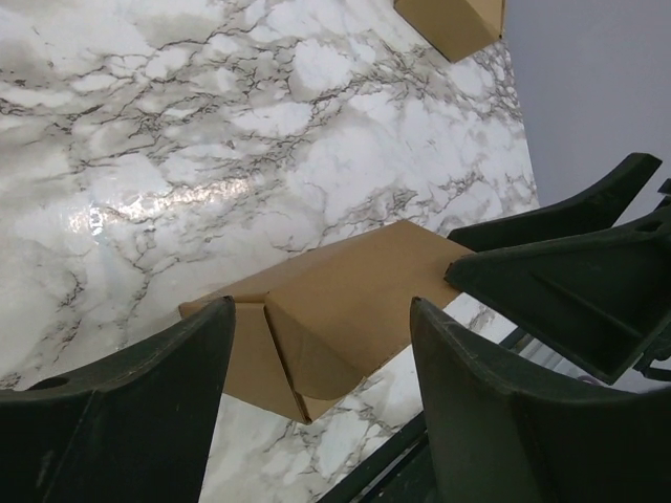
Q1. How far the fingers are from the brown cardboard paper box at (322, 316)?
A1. Approximately 23 millimeters.

